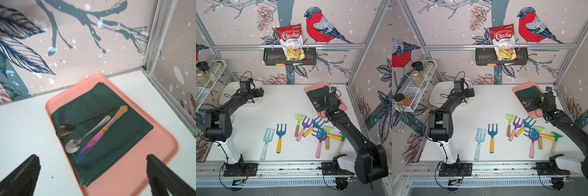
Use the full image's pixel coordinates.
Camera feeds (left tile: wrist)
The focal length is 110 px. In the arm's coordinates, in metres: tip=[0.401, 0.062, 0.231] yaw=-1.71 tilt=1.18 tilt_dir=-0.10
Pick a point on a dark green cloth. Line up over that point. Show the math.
Dark green cloth: pixel (120, 137)
Going straight down, the gripper lands at: (100, 184)
Offset right in the picture ≈ 0.061 m
Offset up in the picture ≈ 0.103 m
Picture right, in the arm's axes = (cos(yaw), sin(yaw)) = (cos(-1.71), sin(-1.71)) = (-0.139, -0.990)
Picture up, in the arm's axes = (-sin(yaw), cos(yaw)) = (0.990, -0.139)
Move = offset right * picture right + offset up * picture up = 0.061 * (-0.139, -0.990) + 0.103 * (0.990, -0.139) = (0.093, -0.075) m
Target = tip + move = (0.401, 0.062) + (0.093, -0.075) = (0.494, -0.013) m
Distance to move = sqrt(0.093^2 + (-0.075)^2) = 0.119 m
Lined up before the move (within 0.02 m)? 0.119 >= 0.02, so no
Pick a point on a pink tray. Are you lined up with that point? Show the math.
Pink tray: pixel (128, 169)
Going straight down, the gripper lands at: (100, 184)
Offset right in the picture ≈ 0.071 m
Offset up in the picture ≈ 0.027 m
Picture right, in the arm's axes = (cos(yaw), sin(yaw)) = (cos(-1.71), sin(-1.71)) = (-0.139, -0.990)
Picture up, in the arm's axes = (-sin(yaw), cos(yaw)) = (0.990, -0.139)
Move = offset right * picture right + offset up * picture up = 0.071 * (-0.139, -0.990) + 0.027 * (0.990, -0.139) = (0.017, -0.074) m
Target = tip + move = (0.401, 0.062) + (0.017, -0.074) = (0.418, -0.012) m
Distance to move = sqrt(0.017^2 + (-0.074)^2) = 0.076 m
Lined up (within 0.02 m)? 0.076 >= 0.02, so no
